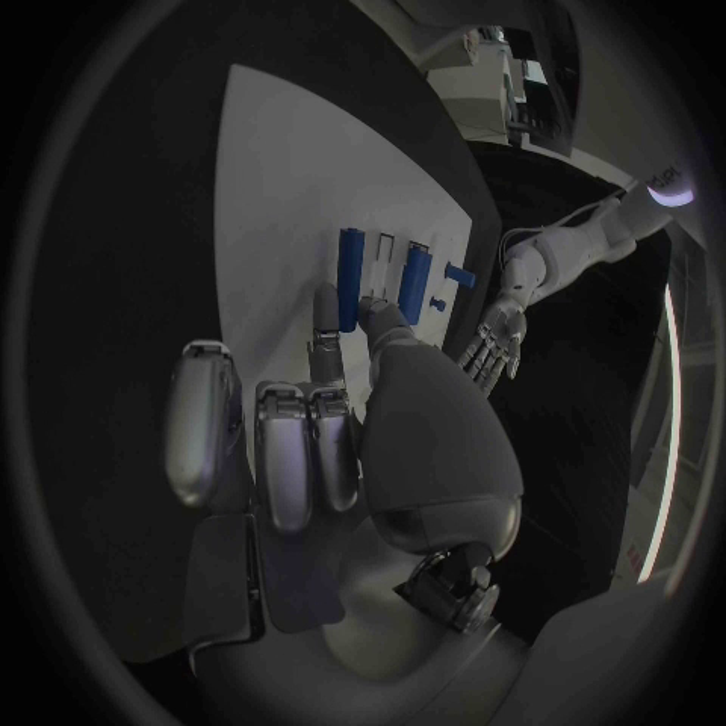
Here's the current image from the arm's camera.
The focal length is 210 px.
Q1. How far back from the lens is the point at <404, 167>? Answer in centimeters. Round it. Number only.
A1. 15

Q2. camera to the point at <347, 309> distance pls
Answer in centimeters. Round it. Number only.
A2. 14

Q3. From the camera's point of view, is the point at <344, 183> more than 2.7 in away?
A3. yes

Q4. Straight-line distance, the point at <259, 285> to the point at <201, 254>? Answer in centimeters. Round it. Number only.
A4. 4

